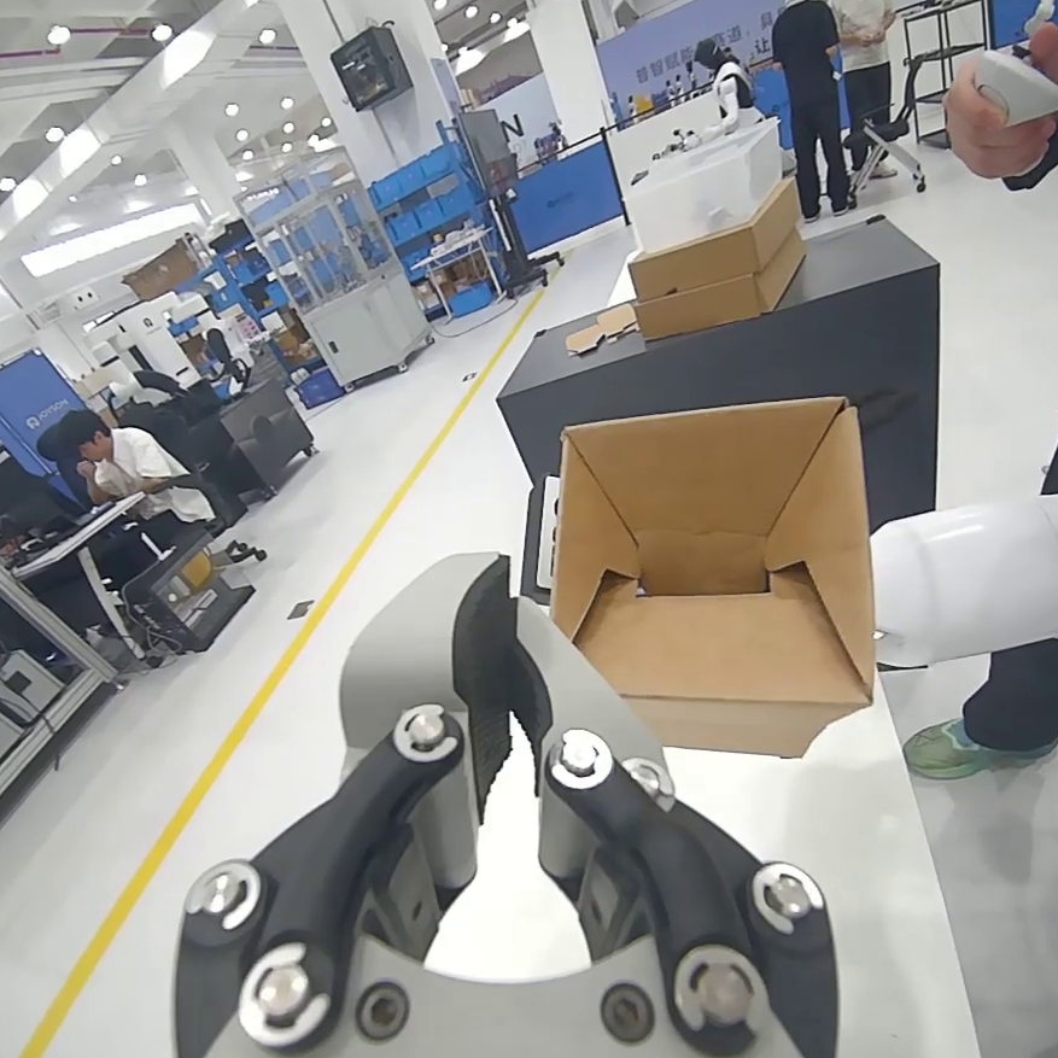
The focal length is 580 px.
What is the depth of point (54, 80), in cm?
460.0
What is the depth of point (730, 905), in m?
0.067
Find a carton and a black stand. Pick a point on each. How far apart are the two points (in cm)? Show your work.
Carton: at (713, 566), depth ≈ 17.3 cm
Black stand: at (724, 360), depth ≈ 94.0 cm
Difference in the image plane ≈ 49.0 cm
Depth difference = 94.0 − 17.3 = 76.7 cm
Straight-line distance = √(difference in the image plane² + depth difference²) = √(49.0² + 76.7²) = 91.0 cm
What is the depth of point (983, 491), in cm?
161.7
